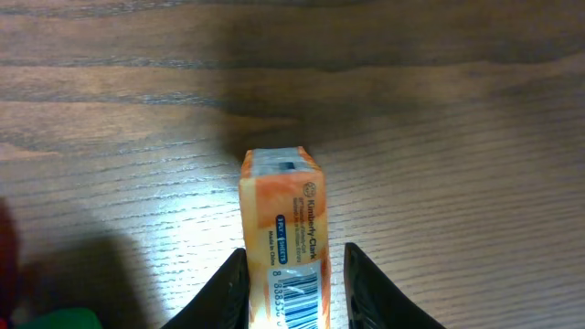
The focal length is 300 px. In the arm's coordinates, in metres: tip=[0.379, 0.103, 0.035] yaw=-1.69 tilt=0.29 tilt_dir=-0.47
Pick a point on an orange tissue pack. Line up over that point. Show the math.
Orange tissue pack: at (284, 210)
Where the gripper would land: (289, 272)
Gap right in the image ≈ -0.002 m
Gap up in the image ≈ 0.024 m
Image right, in the arm's axes = (cos(yaw), sin(yaw)) = (cos(-1.69), sin(-1.69)) = (-0.119, -0.993)
Image up, in the arm's axes = (-sin(yaw), cos(yaw)) = (0.993, -0.119)
Move = gap right * image right + gap up * image up = -0.002 * (-0.119, -0.993) + 0.024 * (0.993, -0.119) = (0.024, -0.001) m
Goal = tip + move = (0.379, 0.103) + (0.024, -0.001) = (0.403, 0.102) m
Length of the move = sqrt(0.024^2 + (-0.001)^2) = 0.024 m
Already lined up (within 0.02 m)? 0.024 >= 0.02, so no
